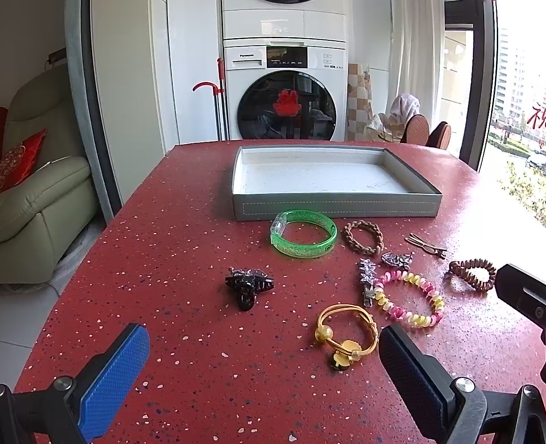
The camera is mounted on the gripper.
**From this vantage point, how far off is point (93, 100), in inches? Digits only.**
34.2

**Point (232, 78) is how far from the camera, in inches? Digits only.**
45.9

**How far off is point (329, 215) from whoever took this picture, in inches? Digits only.**
13.2

**Camera-to-point (243, 332) range, in inches? Digits only.**
7.8

**Who's farther from the camera here, point (207, 91) or point (471, 365)?**
point (207, 91)

**how far point (471, 365) from point (232, 78)
In inches, please. Digits only.**
52.4

**What distance separates point (111, 333) from the camera, in inches? Digits only.**
7.6

